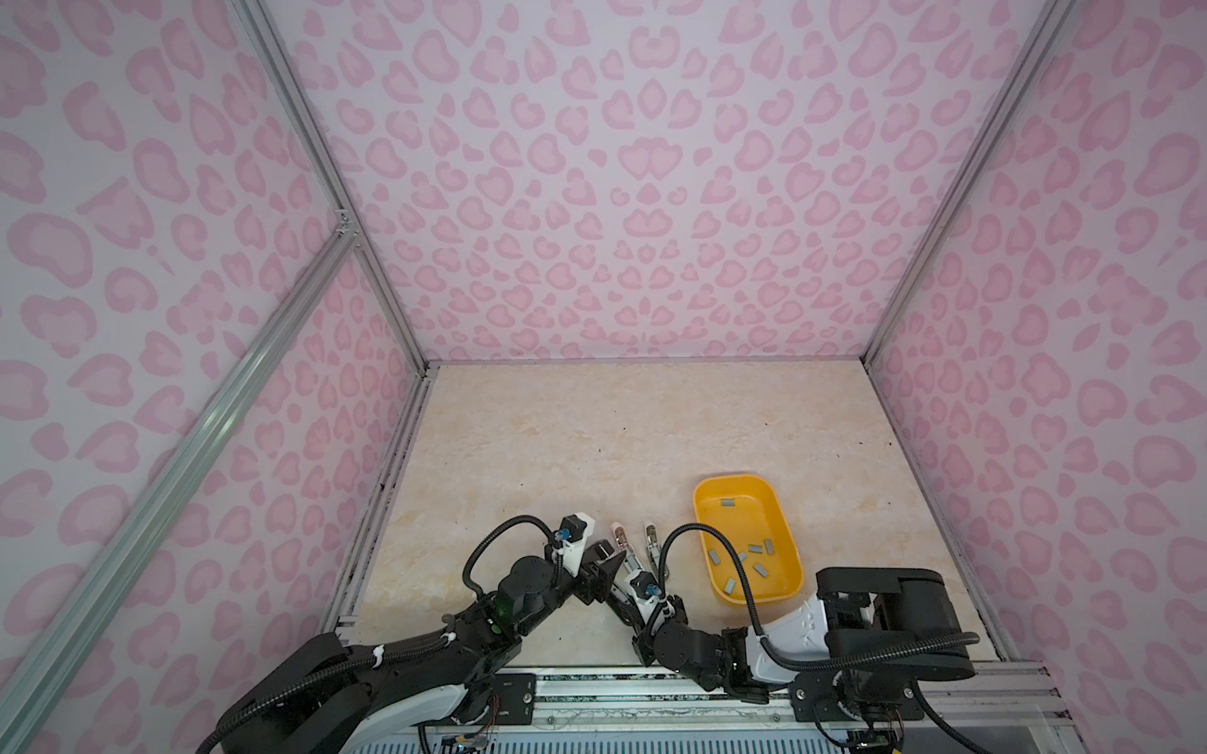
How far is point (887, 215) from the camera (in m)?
0.968
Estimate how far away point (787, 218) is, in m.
0.978
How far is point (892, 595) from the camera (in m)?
0.484
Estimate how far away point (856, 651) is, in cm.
44.7
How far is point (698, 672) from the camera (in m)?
0.628
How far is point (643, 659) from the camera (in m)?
0.723
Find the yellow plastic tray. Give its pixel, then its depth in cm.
(747, 509), 96.2 cm
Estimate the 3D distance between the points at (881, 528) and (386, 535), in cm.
98.9
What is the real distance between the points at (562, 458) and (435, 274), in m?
0.510
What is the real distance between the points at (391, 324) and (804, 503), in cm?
103.0
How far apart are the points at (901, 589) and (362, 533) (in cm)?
97.5
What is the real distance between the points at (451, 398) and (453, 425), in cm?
8.4
